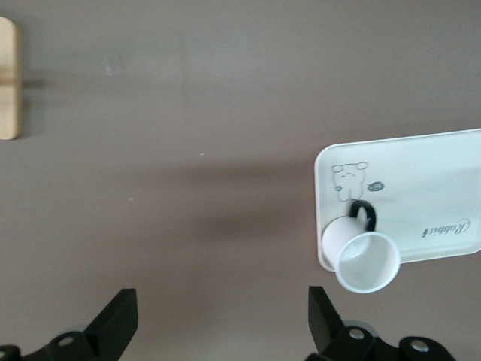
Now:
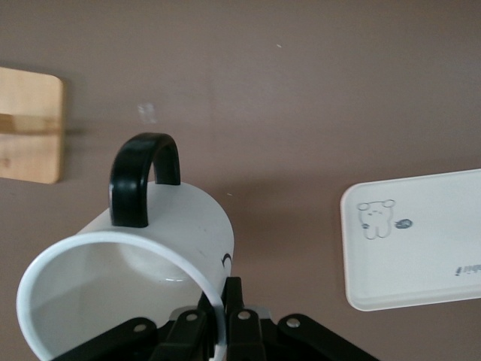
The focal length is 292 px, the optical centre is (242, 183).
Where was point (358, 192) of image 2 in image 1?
[333, 154]
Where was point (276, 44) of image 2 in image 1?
out of view
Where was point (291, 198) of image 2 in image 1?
[266, 159]
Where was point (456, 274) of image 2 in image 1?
[423, 236]
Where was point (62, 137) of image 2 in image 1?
[18, 88]
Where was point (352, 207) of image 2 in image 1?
[326, 169]
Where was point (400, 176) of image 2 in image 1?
[374, 138]
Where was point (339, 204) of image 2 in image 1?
[313, 166]
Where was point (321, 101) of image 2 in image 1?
[297, 59]
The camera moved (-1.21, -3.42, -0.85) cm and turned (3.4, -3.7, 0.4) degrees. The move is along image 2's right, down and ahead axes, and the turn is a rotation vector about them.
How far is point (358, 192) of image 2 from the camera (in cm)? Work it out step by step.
In image 1: (333, 154)
Lens distortion: small
Corrected for the turn = (333, 154) rotated by (-3.4, 3.7, -0.4) degrees = (354, 170)
Parallax in y = 170 − 192 = -22 px
Pixels from centre = 170 − 183 = -13 px
Depth = (focal length × move down − pixels from centre × move ahead) ÷ parallax = (292 × (-3.42) − (-13) × (-0.85)) ÷ (-22) = (-998.64 − 11.05) ÷ (-22) = -1009.69 ÷ (-22) = 45.9 cm
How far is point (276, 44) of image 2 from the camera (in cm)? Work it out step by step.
In image 1: out of view, so can't triangulate
Depth by eye ≈ 42.0 cm
